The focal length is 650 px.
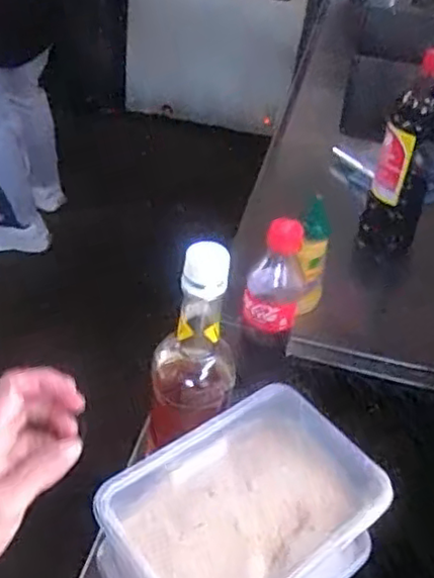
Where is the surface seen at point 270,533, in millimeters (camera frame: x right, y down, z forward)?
(36, 159, 444)

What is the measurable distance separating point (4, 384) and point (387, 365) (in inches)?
17.83

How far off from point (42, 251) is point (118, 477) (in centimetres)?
187.0

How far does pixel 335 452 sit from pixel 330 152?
2.358 ft

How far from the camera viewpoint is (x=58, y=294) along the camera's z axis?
230.8 centimetres

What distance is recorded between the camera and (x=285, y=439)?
0.491m

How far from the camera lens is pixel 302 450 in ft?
1.592

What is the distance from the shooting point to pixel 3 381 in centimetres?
41.5

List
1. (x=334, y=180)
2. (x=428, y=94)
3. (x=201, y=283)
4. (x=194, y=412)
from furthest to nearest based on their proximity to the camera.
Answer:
(x=334, y=180) → (x=428, y=94) → (x=194, y=412) → (x=201, y=283)

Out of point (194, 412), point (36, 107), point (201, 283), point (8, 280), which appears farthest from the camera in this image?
point (8, 280)

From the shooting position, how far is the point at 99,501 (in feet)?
1.373

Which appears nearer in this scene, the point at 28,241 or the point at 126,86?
the point at 28,241

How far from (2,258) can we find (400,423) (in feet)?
6.180

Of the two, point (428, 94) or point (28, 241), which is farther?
point (28, 241)

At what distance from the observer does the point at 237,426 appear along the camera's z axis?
19.49 inches

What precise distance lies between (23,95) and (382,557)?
1.715 metres

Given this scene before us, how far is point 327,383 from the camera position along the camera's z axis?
70.9 centimetres

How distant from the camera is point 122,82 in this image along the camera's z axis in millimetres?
2772

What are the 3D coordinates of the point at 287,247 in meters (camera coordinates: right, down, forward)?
(0.063, -0.038, 0.580)

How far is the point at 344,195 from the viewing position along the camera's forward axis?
1093mm

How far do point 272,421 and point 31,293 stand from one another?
6.360ft

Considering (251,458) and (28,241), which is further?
(28,241)

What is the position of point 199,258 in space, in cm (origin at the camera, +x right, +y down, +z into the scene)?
(-1.2, -2.2, 44.8)
